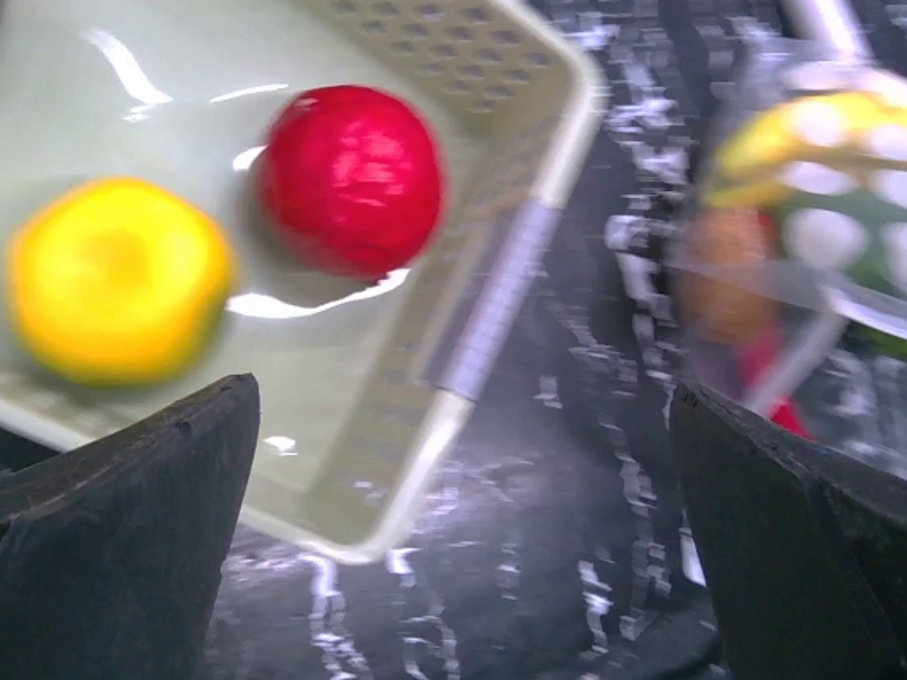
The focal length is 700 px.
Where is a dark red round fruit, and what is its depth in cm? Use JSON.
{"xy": [344, 167], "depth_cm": 24.1}
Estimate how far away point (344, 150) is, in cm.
24.1
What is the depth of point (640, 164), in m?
0.384
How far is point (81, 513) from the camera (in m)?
0.083
